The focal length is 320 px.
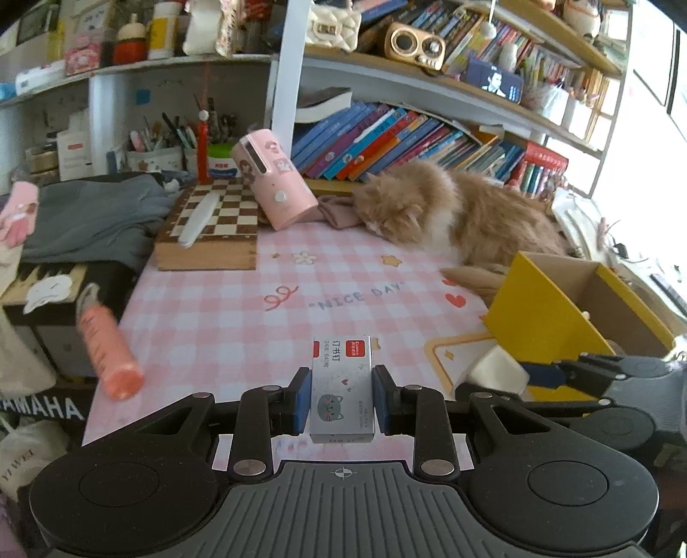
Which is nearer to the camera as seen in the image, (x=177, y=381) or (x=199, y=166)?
(x=177, y=381)

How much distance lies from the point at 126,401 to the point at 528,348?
43.6cm

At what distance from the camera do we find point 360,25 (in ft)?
1.53

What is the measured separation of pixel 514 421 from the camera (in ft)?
0.26

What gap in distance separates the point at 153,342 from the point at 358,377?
0.27m

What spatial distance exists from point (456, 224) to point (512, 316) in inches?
9.59

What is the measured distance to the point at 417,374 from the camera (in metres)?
0.33

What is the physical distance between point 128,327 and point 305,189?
0.33m

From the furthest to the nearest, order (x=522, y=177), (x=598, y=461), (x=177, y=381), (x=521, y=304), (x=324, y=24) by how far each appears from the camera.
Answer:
(x=522, y=177)
(x=324, y=24)
(x=521, y=304)
(x=177, y=381)
(x=598, y=461)

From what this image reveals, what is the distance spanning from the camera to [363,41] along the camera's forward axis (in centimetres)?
48.5

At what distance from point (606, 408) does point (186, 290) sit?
1.403 ft

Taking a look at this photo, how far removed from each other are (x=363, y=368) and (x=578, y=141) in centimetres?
96.3

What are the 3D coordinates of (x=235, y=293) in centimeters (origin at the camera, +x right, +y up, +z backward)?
(-13.7, 0.2, -38.6)

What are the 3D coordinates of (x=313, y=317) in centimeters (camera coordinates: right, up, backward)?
(-3.8, -2.6, -37.5)

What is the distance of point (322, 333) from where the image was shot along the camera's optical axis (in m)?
0.36

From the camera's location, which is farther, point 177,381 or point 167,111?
point 167,111

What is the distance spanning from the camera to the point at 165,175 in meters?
0.60

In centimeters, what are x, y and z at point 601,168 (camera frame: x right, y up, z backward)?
(78.8, 39.2, -69.3)

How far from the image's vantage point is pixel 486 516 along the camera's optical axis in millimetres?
43

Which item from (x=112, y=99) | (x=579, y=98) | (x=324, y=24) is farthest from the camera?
(x=579, y=98)

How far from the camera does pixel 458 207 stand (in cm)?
54.8

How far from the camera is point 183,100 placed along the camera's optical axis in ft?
2.06

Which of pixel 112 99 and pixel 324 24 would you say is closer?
pixel 324 24
